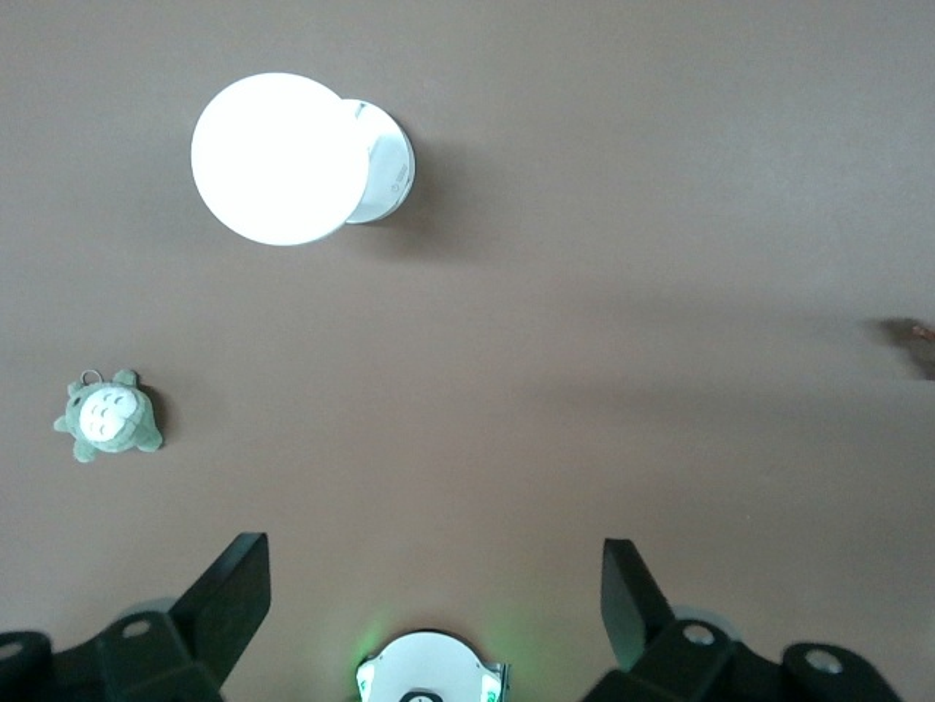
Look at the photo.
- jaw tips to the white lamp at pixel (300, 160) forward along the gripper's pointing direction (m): 0.230
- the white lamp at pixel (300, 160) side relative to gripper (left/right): left
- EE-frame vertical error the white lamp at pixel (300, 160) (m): up by 0.175
